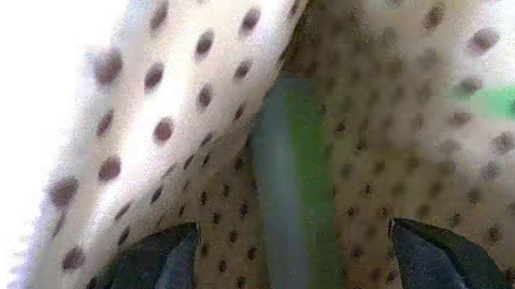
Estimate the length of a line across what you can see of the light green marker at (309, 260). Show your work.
Physical size ≈ 2.3 cm
Opposite edges: (267, 266), (340, 257)
Apparent size = √((340 − 267)² + (266 − 257)²) = 74 px
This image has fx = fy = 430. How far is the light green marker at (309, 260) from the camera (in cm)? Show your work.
Depth = focal length × physical size / apparent size = 430 × 2.3 / 74 = 13.4 cm
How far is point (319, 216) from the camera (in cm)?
13.5
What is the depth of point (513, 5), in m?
0.07
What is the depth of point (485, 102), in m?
0.09
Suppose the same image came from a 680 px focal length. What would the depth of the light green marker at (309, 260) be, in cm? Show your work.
Depth = focal length × physical size / apparent size = 680 × 2.3 / 74 = 21.1 cm
